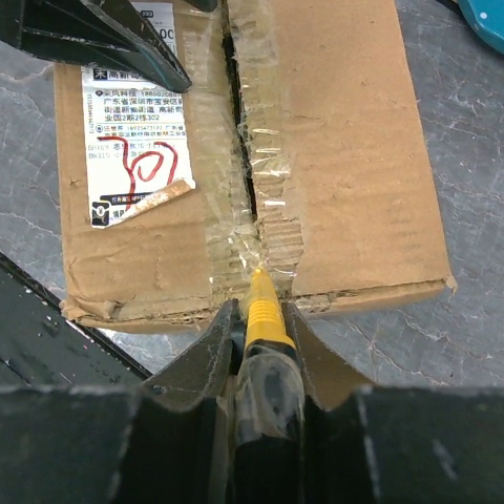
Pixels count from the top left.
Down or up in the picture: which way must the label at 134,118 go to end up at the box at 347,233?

Down

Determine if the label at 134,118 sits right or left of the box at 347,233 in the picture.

Left

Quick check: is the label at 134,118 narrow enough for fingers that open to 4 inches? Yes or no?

Yes

